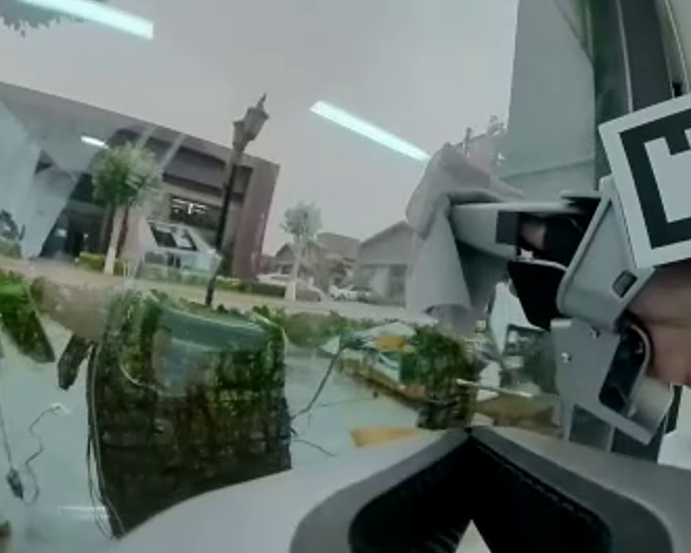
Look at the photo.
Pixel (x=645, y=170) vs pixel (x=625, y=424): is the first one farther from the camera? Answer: no
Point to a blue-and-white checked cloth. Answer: There isn't a blue-and-white checked cloth in this view.
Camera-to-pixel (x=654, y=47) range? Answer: 49.9 cm
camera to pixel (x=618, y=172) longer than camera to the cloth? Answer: no
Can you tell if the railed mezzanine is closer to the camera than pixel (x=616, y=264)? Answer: This image doesn't seem to have a railed mezzanine in it.
